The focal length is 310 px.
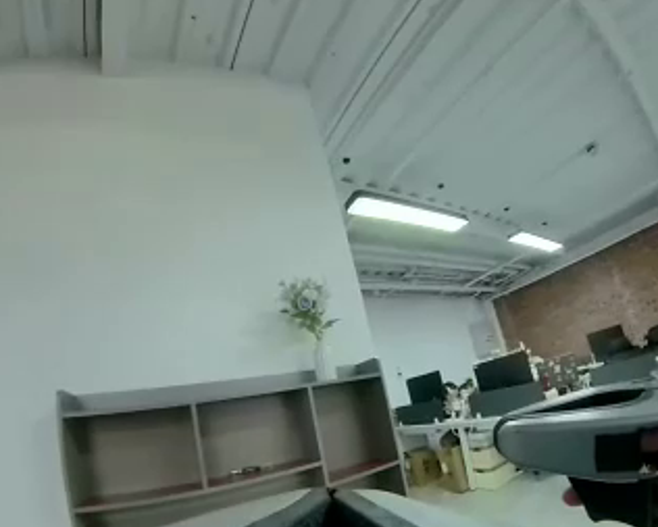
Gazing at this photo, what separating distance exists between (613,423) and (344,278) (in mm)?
1134

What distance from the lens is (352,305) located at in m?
1.188

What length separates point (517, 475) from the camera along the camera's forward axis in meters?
2.667

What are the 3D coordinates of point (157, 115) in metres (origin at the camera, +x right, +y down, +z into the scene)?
(-0.699, -0.644, 1.220)

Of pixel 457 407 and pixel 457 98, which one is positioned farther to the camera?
pixel 457 407

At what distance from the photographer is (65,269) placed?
31.04 inches

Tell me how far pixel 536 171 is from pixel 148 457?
3875 mm

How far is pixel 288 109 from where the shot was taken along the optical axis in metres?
1.609

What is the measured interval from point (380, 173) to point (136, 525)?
9.145 feet

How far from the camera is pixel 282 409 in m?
0.870

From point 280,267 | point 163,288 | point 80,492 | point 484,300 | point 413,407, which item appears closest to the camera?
point 80,492

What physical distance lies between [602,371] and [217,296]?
107.73 inches

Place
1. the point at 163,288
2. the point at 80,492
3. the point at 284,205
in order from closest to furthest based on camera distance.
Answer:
the point at 80,492 → the point at 163,288 → the point at 284,205

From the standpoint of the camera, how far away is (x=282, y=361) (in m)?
0.954

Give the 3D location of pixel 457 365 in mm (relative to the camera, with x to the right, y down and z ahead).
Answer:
(2147, 1626, 4807)

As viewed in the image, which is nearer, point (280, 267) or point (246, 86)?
point (280, 267)

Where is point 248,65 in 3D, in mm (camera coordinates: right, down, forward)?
(-424, -1099, 1647)

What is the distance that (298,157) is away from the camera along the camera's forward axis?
145.2 centimetres

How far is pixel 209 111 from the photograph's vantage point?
4.457 ft

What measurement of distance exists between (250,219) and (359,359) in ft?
2.122

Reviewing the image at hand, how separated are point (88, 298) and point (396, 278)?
4249 millimetres

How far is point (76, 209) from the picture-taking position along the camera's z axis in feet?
2.912

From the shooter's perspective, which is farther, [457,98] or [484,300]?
[484,300]
